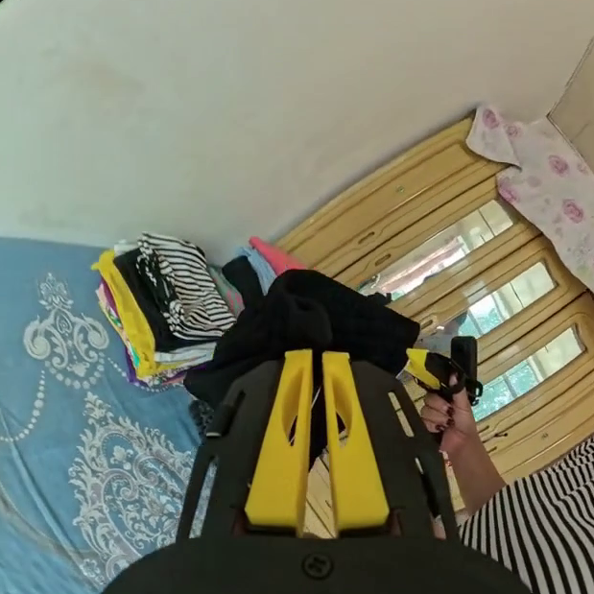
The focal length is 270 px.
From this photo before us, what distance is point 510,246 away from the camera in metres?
1.407

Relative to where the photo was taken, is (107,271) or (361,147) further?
(361,147)

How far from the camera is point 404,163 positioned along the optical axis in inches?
66.84

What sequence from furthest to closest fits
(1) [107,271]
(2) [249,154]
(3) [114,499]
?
1. (2) [249,154]
2. (1) [107,271]
3. (3) [114,499]

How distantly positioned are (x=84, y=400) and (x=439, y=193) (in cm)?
210.3

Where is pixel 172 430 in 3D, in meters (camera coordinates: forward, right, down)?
(0.867, -0.482, 0.473)

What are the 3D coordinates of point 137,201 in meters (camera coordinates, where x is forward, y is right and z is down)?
(1.066, -0.693, -0.452)

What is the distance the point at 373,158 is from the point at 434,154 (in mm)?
413

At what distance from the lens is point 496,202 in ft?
4.745

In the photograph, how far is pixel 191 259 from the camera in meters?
1.123

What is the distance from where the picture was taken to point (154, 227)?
4.126ft

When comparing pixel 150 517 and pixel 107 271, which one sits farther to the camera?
pixel 107 271

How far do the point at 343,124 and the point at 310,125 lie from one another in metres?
0.212

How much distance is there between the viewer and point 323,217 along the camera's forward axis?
1.926 m

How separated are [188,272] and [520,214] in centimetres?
193.1

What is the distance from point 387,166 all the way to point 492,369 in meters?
1.545

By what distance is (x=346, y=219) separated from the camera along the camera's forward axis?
1845 millimetres

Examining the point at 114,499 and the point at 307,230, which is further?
the point at 307,230

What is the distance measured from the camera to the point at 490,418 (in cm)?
133.0

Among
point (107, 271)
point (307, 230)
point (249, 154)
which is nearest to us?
point (107, 271)

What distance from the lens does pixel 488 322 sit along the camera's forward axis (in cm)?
145.3

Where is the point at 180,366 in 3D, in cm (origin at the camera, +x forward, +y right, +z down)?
(87.3, -40.9, 22.4)

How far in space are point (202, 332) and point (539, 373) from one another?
1965mm
